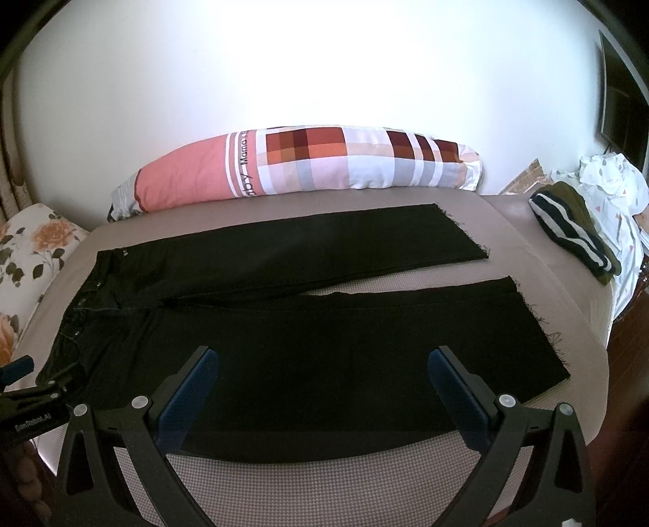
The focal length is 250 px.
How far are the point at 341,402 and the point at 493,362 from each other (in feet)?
0.58

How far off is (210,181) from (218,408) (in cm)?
48.6

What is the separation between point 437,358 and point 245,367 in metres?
0.21

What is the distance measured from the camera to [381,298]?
0.31m

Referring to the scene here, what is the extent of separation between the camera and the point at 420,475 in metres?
0.15

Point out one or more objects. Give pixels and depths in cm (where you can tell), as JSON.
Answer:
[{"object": "striped dark garment", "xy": [576, 231]}, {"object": "pants", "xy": [325, 337], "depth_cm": 27.2}]

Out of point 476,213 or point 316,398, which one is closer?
point 316,398

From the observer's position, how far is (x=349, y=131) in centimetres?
48.0

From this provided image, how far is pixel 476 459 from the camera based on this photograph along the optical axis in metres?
0.15

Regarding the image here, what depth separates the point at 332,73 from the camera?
43.8 cm

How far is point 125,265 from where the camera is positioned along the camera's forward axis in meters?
0.38

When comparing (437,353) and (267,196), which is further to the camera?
(267,196)

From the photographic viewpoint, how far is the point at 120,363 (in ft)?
0.76

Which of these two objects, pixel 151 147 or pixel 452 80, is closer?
pixel 452 80

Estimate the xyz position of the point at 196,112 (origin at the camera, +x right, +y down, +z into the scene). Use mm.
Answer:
(-317, -411, 468)

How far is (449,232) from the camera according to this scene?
0.42m

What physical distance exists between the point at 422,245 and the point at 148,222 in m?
0.63

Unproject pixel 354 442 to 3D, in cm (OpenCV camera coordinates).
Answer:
(2.8, 14.6, 18.2)
